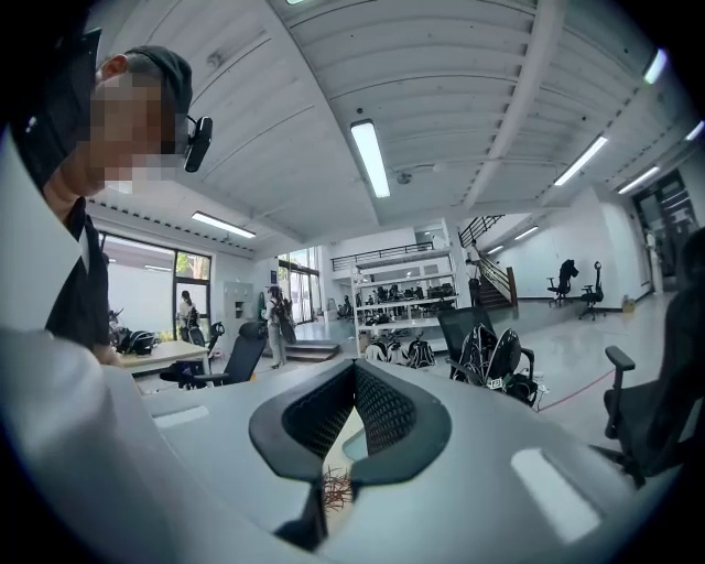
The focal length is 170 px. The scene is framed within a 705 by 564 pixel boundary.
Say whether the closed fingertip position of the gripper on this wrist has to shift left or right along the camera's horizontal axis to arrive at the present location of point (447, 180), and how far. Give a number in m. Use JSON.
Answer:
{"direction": "right", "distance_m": 1.553}

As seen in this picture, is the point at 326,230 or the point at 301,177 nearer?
the point at 301,177

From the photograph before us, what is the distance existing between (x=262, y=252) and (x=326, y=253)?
1.96 metres

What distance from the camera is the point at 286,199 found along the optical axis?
2502 mm

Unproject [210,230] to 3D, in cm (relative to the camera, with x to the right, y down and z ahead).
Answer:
(-320.9, -106.2, 295.9)

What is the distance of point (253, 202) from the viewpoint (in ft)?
7.79

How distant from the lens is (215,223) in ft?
6.77

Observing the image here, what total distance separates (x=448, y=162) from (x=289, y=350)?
4621mm

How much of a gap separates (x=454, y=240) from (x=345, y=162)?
7.916 ft

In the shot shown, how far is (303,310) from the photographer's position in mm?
5038

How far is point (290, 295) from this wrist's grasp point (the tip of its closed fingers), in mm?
5067

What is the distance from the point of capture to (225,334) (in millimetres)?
3125

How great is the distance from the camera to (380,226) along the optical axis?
3.57m

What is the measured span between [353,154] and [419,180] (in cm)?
130.2

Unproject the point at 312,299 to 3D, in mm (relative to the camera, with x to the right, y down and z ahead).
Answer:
(-1362, 669, 5227)

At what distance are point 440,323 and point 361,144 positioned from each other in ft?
5.53

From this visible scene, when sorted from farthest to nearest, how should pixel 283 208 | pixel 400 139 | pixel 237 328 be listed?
1. pixel 237 328
2. pixel 283 208
3. pixel 400 139

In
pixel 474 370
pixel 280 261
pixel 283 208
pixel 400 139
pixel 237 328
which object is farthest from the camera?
pixel 280 261

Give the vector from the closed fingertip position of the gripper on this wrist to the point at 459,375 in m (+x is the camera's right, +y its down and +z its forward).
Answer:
(0.744, 0.627, 0.848)

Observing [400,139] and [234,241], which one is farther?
[234,241]

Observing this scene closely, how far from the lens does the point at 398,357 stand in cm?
245.2

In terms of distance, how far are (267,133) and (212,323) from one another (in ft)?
13.97

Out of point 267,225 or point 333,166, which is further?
point 267,225

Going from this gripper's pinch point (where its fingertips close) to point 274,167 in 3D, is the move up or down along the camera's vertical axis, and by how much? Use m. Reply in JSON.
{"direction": "up", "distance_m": 1.469}

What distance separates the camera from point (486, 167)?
1.80 metres

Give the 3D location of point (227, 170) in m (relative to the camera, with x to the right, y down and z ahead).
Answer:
(-1.623, -1.382, 1.590)

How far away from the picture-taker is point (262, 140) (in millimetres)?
1343
